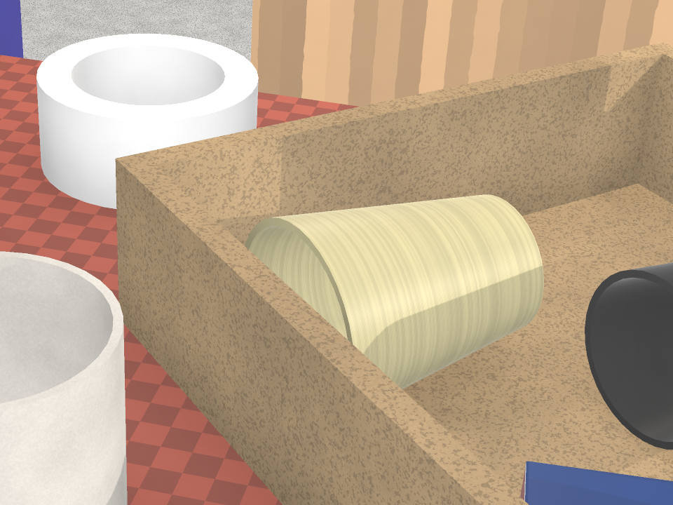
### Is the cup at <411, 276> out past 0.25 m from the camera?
Yes

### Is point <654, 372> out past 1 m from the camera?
No

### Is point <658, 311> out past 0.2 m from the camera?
Yes

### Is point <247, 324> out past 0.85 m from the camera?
No

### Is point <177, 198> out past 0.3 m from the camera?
Yes

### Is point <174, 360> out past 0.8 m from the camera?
No

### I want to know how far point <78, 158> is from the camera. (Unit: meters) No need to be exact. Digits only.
0.64

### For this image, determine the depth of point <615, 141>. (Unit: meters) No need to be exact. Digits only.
0.67

